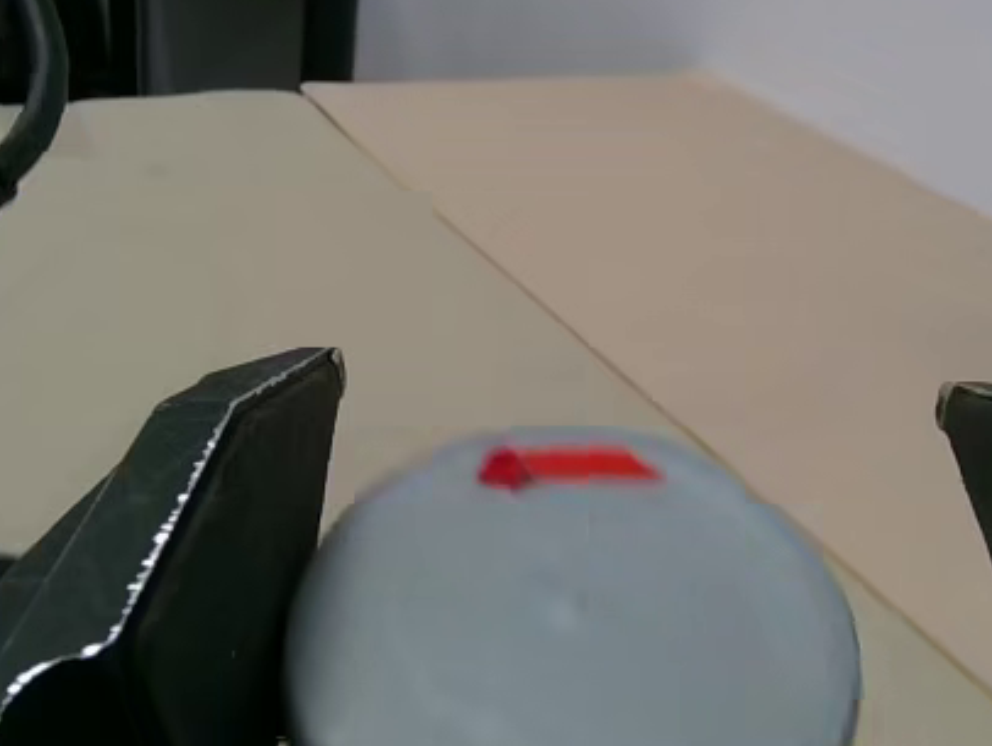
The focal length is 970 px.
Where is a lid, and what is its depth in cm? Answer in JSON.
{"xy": [570, 627], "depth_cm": 6.8}
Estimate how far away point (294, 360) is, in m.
0.09
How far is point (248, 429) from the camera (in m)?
0.07
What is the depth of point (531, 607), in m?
0.07
